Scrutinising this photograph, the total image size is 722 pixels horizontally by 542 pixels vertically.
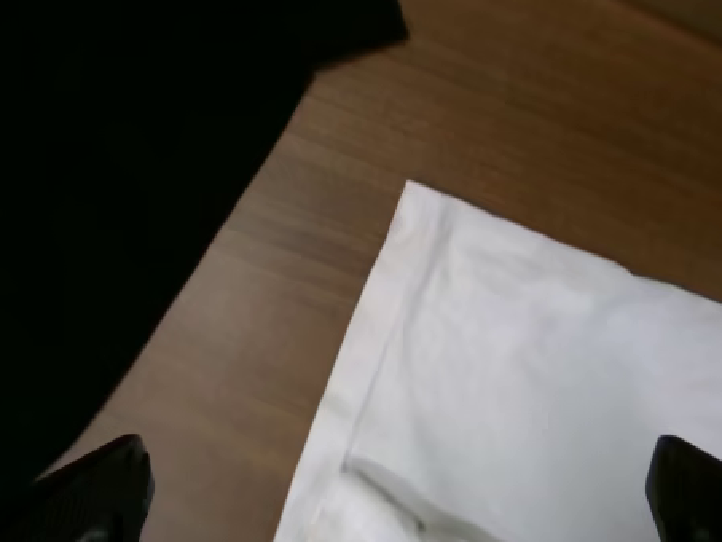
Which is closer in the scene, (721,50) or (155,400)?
(155,400)

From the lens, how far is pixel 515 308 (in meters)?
0.315

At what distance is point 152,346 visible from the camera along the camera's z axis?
31.7 centimetres

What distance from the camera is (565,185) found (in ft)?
1.069

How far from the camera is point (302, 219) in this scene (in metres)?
0.327

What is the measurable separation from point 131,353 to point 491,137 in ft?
0.848

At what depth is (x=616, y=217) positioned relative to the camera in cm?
32.2

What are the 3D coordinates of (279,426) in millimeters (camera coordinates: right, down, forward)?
(-47, 91, 308)

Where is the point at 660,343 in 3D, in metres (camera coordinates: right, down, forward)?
(0.188, 0.045, 0.308)

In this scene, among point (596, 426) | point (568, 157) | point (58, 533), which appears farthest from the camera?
point (568, 157)

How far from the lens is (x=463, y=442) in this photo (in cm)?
30.3

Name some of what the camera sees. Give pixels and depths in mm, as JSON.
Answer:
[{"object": "shirt", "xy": [579, 386], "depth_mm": 306}, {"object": "black garment", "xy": [53, 196], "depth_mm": 329}]

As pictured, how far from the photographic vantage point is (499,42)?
1.122 feet

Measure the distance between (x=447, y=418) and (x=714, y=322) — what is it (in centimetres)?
18.2

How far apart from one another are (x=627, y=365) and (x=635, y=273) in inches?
2.32

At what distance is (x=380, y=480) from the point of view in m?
0.301

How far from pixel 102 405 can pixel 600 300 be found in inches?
12.05

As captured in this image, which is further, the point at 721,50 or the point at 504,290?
the point at 721,50
